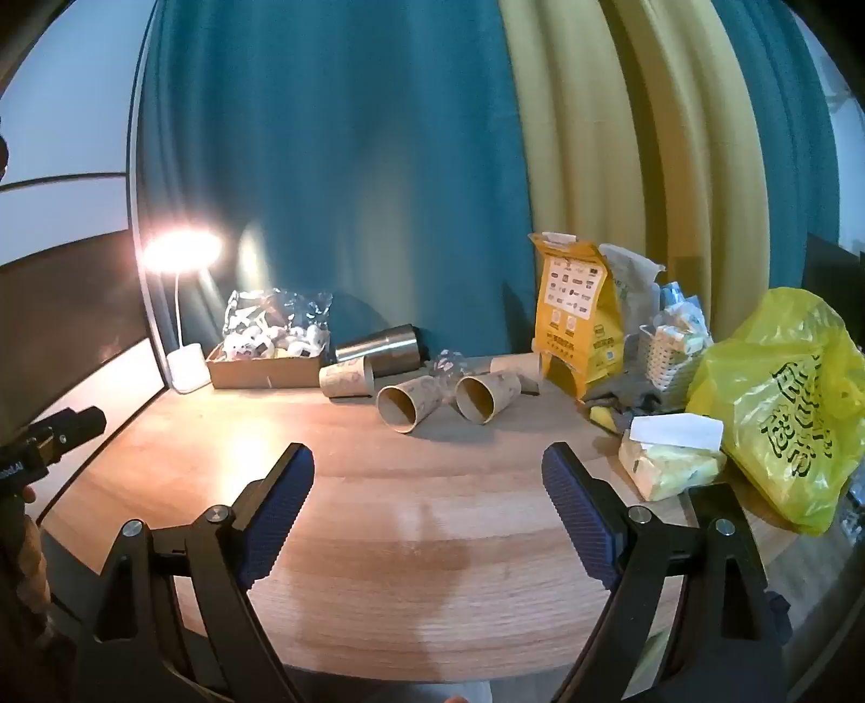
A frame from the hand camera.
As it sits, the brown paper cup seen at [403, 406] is 6.6 cm tall.
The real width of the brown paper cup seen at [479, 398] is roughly 9.6 cm.
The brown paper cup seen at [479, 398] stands 6.9 cm high.
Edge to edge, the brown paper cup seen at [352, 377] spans 5.9 cm.
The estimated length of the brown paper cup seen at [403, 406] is 9.8 cm.
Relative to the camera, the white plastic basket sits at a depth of 39.8 cm.
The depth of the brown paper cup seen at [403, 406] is 50.6 cm.
